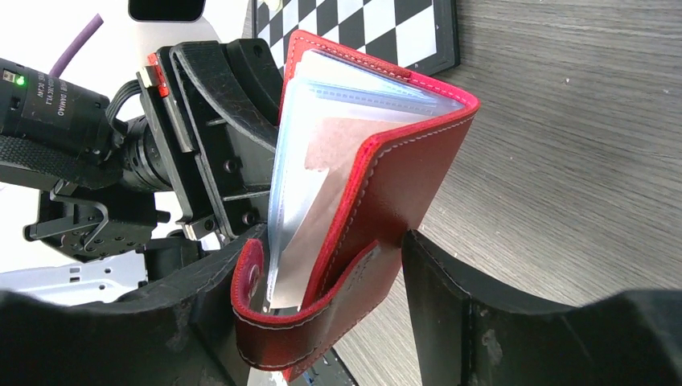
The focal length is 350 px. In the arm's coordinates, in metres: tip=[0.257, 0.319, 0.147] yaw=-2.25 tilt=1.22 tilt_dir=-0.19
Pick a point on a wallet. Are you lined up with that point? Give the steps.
Wallet: at (396, 168)
Spot straight below the gripper: (495, 232)
Offset right in the picture ≈ 0.051 m, after correcting for the viewing angle (in raw pixels, the point is left of the landing spot)
Offset up in the picture ≈ 0.020 m
Picture right, in the arm's axes = (cos(yaw), sin(yaw)) = (cos(-2.25), sin(-2.25)) = (-0.628, -0.778)
Picture up, in the arm's axes = (-sin(yaw), cos(yaw)) = (0.778, -0.628)
Move = offset right · picture right + offset up · picture up = 0.051 · (-0.628, -0.778) + 0.020 · (0.778, -0.628) = (-0.016, -0.052) m
Goal = tip + move = (0.257, 0.319) + (-0.016, -0.052) = (0.241, 0.267) m
Length of the move = √((-0.016)² + (-0.052)²) = 0.054 m
Lined up (within 0.02 m)? 0.054 ≥ 0.02, so no
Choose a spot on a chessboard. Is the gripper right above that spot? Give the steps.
Chessboard: at (401, 30)
Spot straight below the gripper: (495, 232)
Offset right in the picture ≈ -0.055 m
Offset up in the picture ≈ 0.156 m
Picture right, in the arm's axes = (cos(yaw), sin(yaw)) = (cos(-2.25), sin(-2.25)) = (-0.628, -0.778)
Picture up, in the arm's axes = (-sin(yaw), cos(yaw)) = (0.778, -0.628)
Move = offset right · picture right + offset up · picture up = -0.055 · (-0.628, -0.778) + 0.156 · (0.778, -0.628) = (0.156, -0.055) m
Goal = tip + move = (0.257, 0.319) + (0.156, -0.055) = (0.413, 0.264) m
Length of the move = √(0.156² + (-0.055)²) = 0.165 m
Lined up (within 0.02 m)? 0.165 ≥ 0.02, so no
